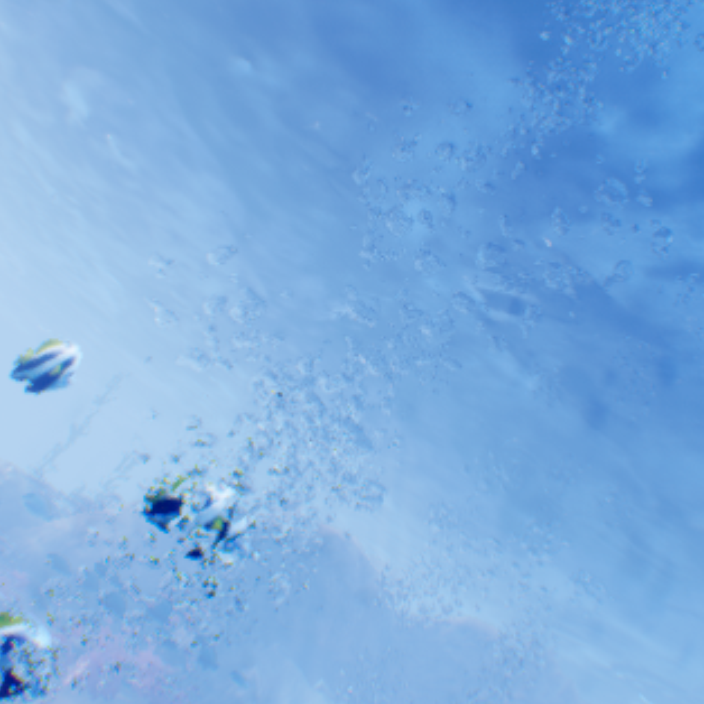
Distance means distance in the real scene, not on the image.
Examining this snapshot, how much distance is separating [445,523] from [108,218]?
1878 cm

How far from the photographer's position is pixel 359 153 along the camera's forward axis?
598 inches

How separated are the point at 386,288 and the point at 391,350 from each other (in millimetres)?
3204

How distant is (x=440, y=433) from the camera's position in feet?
79.0

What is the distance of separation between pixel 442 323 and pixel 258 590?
11.9 metres

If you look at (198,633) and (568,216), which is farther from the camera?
(198,633)

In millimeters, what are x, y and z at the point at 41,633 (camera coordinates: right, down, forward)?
(-1832, 1643, 4612)

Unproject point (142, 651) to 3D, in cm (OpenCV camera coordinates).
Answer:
(-528, 752, 1969)

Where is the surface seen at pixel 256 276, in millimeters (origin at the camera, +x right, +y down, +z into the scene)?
(-3114, -2607, 24005)

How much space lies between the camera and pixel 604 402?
1649cm

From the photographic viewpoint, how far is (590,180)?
1166 cm

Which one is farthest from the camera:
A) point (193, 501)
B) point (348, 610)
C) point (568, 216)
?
point (348, 610)

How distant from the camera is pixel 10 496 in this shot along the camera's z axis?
22.3 metres

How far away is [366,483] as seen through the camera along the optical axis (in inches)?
1342

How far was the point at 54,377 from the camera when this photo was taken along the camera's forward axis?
6.82 metres

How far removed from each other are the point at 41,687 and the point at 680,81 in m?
9.72

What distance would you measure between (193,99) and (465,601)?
30.3m

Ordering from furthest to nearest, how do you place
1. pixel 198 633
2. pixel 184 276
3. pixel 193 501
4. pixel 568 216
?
pixel 184 276
pixel 198 633
pixel 568 216
pixel 193 501

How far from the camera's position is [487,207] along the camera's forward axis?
13875mm

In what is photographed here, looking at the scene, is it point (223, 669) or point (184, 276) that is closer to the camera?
point (223, 669)

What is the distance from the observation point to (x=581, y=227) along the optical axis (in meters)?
12.6

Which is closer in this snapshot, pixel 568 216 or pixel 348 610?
pixel 568 216

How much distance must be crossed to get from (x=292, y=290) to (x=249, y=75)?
8494 mm
